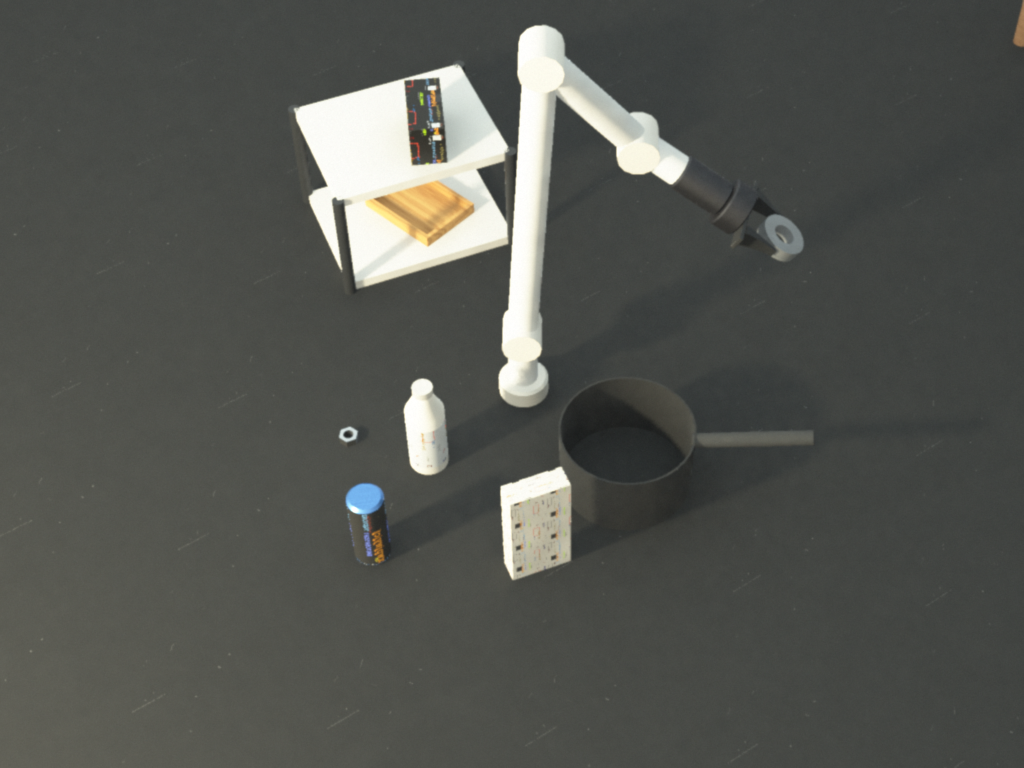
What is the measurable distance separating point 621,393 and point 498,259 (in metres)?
0.42

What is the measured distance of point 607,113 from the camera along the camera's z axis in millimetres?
2234

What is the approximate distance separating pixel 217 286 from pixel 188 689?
76.3cm

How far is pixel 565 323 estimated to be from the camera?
273.6 centimetres

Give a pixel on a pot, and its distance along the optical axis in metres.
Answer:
[639,449], 2.560 metres

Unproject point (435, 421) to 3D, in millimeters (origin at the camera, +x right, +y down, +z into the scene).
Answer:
(-111, 55, 2457)

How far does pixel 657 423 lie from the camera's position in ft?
8.40

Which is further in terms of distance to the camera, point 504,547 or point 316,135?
point 316,135

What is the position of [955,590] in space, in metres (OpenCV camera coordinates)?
(0.627, 0.292, 2.388)

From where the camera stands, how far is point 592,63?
3.16 metres

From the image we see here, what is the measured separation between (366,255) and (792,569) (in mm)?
900

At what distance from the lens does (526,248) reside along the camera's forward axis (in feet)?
7.80

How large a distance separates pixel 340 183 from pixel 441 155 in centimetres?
16.6

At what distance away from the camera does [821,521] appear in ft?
8.11

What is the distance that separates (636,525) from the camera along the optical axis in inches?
96.87

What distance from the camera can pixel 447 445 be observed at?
2542 millimetres

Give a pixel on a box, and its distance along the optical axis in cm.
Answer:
(536, 523), 233.4 cm
